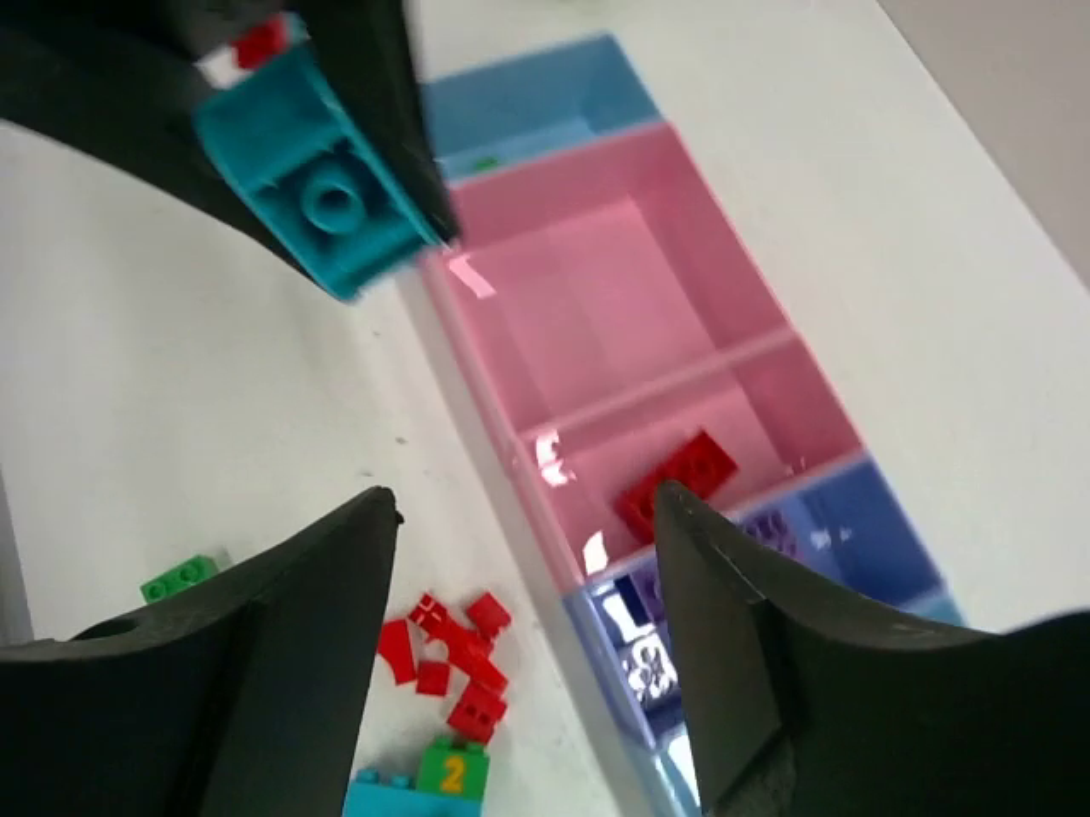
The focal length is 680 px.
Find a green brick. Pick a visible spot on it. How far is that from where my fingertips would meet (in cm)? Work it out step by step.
Where the fingertips would meet: at (524, 500), depth ≈ 14.9 cm
Green brick: at (452, 766), depth ≈ 31.2 cm
Ahead = object depth − fingertip depth = 31.2 − 14.9 = 16.3 cm
Right of the fingertips ≈ -4.0 cm
Down from the fingertips ≈ 14.6 cm
Distance = √(ahead² + right² + down²) = √(16.3² + (-4.0)² + 14.6²) = 22.2 cm
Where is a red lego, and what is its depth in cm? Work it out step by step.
Pixel: (474, 719)
Edges: (465, 735), (490, 692)
Apparent size = √((490 − 465)² + (735 − 692)²) = 50 px
Real size ≈ 2.4 cm
Depth = focal length × real size ÷ apparent size = 680 × 2.4 ÷ 50 = 32.6 cm
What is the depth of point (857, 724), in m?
0.053
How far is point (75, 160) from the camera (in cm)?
43.2
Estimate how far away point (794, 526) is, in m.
0.393
